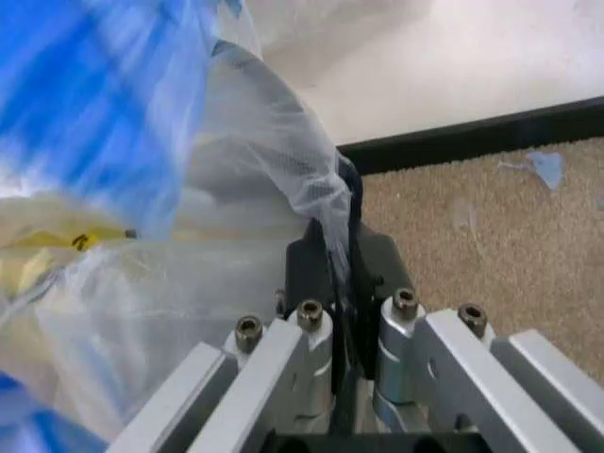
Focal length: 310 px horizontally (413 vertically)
### Please compare the surface at x=488, y=138 and the surface at x=320, y=280 and say which is nearer to the camera.
the surface at x=320, y=280

### Would you say the surface at x=402, y=335 lies more than 100 mm from where the camera is? Return a boolean.
false

### How long would a straight line from the surface at x=488, y=138 to the surface at x=402, y=335 be? Answer in mm. Roughly is fine.
456 mm

### How far do you reckon the surface at x=582, y=245 is from the surface at x=386, y=22? Answer in mm. Roughly is fine.
317 mm

### What distance separates the surface at x=582, y=245 from the camera? Answer in mm. Roughly is fine.
374 mm

### Is the surface at x=518, y=349 nearer the camera than the surface at x=386, y=22 is? Return a boolean.
true

